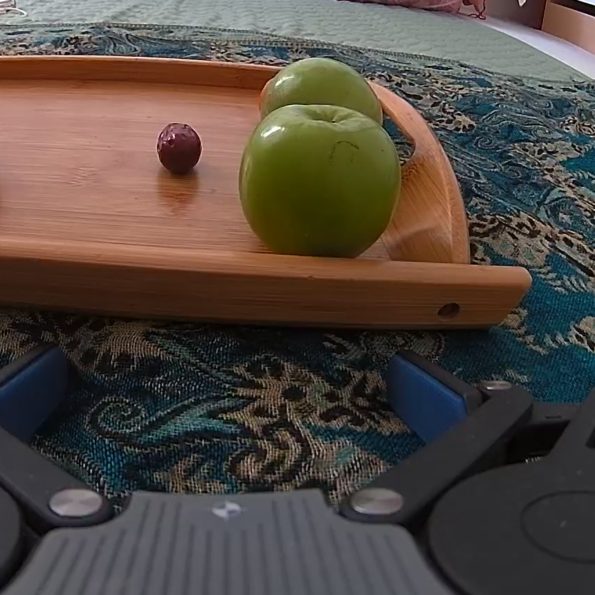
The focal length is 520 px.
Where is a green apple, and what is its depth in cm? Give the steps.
Pixel: (321, 168)
Endpoints: (239, 179), (400, 182)
Span in pixels = sqrt((400 - 239)**2 + (182 - 179)**2) = 161 px
Physical span ~ 5.5 cm
Depth = focal length * physical span / span in pixels = 520 * 5.5 / 161 = 17.8 cm
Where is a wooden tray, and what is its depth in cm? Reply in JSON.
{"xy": [67, 215], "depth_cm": 20.7}
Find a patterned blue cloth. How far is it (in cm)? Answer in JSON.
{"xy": [582, 180], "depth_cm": 30.6}
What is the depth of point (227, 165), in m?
0.256
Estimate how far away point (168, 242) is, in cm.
19.6
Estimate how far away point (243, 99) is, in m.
0.349
